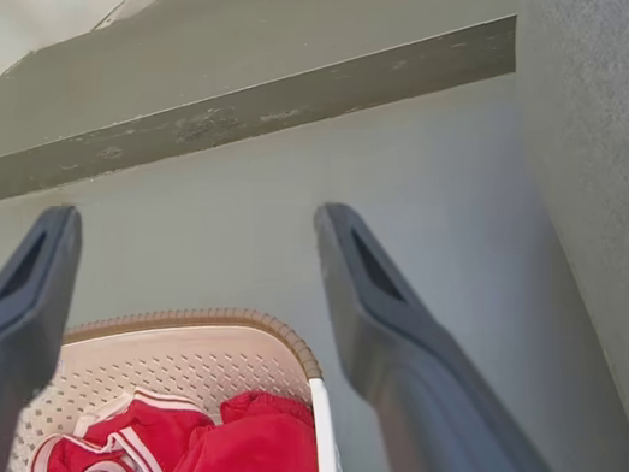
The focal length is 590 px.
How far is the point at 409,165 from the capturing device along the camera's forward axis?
620 millimetres

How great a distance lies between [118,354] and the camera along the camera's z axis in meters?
0.450

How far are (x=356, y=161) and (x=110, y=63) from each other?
0.388 meters

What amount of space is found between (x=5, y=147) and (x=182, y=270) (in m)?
0.330

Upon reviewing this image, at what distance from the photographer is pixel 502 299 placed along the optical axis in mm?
518

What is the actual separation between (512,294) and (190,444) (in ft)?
0.915

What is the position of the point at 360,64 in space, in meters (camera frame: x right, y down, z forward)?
(0.049, -0.183, 0.634)

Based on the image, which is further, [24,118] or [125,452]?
[24,118]

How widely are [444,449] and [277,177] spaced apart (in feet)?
1.945

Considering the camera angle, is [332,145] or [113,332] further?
[332,145]

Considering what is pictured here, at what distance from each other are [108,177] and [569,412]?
546 millimetres

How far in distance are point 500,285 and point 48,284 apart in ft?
1.571

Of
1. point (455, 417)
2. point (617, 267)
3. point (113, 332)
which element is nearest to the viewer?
point (455, 417)

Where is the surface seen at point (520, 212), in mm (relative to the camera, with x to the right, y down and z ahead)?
(173, -23, 559)

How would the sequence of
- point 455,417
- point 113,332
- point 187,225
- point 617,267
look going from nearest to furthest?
point 455,417
point 617,267
point 113,332
point 187,225

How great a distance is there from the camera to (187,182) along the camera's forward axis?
687 mm

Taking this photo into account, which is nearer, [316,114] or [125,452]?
[125,452]

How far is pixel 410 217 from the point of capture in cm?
58.4

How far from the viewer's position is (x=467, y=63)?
641 millimetres

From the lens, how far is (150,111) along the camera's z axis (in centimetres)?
67.3

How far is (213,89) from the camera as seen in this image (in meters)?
0.665

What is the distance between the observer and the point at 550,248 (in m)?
0.533

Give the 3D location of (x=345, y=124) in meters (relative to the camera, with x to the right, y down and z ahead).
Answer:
(0.035, -0.126, 0.673)
